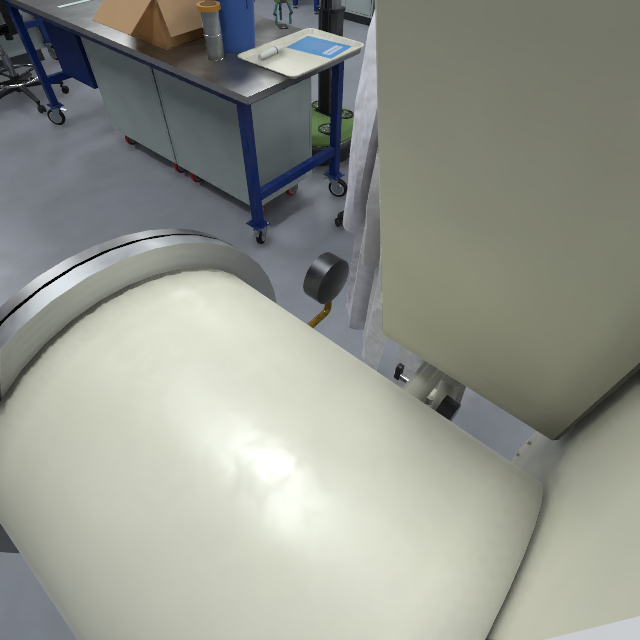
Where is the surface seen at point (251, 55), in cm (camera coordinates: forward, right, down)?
(214.3, -33.1, -127.8)

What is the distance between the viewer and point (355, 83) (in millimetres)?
4087

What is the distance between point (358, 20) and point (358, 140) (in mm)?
5154

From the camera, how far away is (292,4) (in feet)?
18.475

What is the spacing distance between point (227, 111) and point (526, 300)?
229.5 cm

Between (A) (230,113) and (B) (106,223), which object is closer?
(A) (230,113)

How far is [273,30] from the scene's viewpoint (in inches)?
94.06

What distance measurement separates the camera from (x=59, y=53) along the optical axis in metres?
3.117

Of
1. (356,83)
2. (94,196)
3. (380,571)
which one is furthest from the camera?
(356,83)

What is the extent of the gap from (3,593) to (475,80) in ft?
6.423

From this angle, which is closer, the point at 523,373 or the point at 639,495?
the point at 639,495

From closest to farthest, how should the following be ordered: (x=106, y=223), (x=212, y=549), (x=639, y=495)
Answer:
(x=639, y=495) < (x=212, y=549) < (x=106, y=223)

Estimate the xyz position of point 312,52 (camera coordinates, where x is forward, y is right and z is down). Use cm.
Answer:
(217.6, -3.7, -131.2)

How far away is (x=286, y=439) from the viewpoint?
347mm

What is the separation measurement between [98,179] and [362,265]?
2.535 metres

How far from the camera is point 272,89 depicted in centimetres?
194.2

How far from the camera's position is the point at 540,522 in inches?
12.91

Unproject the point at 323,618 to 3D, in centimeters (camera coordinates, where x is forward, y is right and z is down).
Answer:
(27.8, 0.2, 18.7)

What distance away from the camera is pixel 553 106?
21.3 centimetres

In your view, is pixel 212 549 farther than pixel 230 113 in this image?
No

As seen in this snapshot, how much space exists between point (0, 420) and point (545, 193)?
1.572 ft

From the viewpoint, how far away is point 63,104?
3772 millimetres

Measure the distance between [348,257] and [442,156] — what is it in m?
2.276
